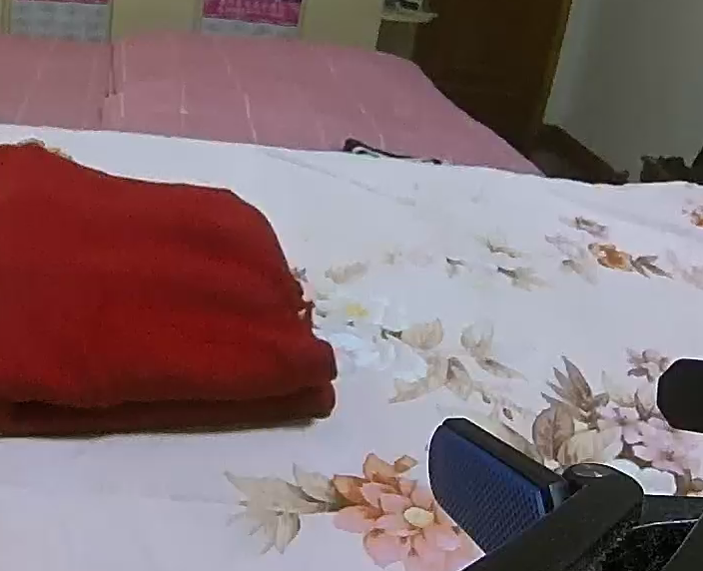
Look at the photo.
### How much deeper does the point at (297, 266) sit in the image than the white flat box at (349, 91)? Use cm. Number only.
White flat box not visible.

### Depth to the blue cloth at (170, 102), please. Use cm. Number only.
Blue cloth not visible.

### Depth estimate for the red cloth at (127, 298), please. Use cm. Number only.
42.5

### Compute the depth of the point at (87, 451) in camera coordinates. Use cm. Number only.
38.0

### Checking: how far is the point at (87, 23) from my camera right now? Use cm. Number only.
267.3

